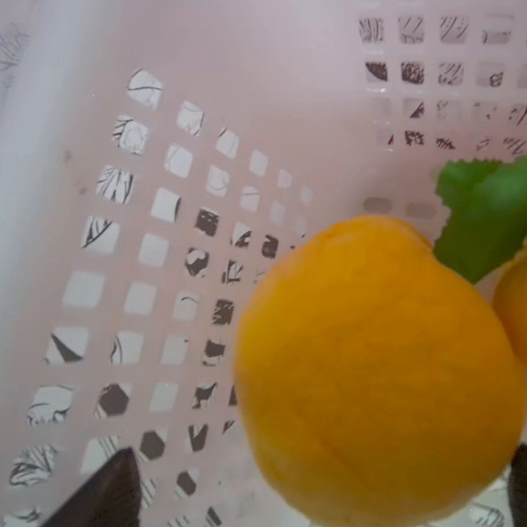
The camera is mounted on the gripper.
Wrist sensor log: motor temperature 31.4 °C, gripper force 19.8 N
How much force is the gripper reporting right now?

The gripper is reporting a force of 19.8 N.

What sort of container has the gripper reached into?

A pale pink plastic basket

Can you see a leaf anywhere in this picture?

Yes, there is a green leaf near the right edge.

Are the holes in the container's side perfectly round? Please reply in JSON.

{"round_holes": false, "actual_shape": "roughly square"}

the peach near 378,375, width
Roughly is fine. Reply in plain English.

Width-wise, the peach near 378,375 comes in at 2 inches.

